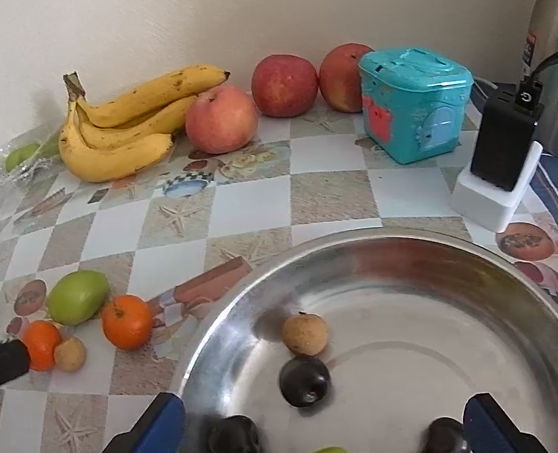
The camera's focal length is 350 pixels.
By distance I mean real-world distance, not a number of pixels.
The point at column 364, row 49 lies at a distance from the point at column 127, row 309 of about 33.5 cm.
The scene depth at the point at column 23, row 309 is 27.5 cm.
In this image, the depth of the metal bowl at pixel column 477, row 325 is roughly 18.3 cm.
The depth of the point at column 377, row 33 is 38.6 cm.
Ranking the point at column 546, row 428 and the point at column 519, row 235 by depth, the farther comes out as the point at column 519, row 235.
From the viewpoint of this photo, the point at column 364, row 49 is 34.2 cm away.
From where the picture was taken, the point at column 127, row 309 is about 21.2 cm away.
The camera sees the point at column 281, row 213 at a depth of 27.8 cm.
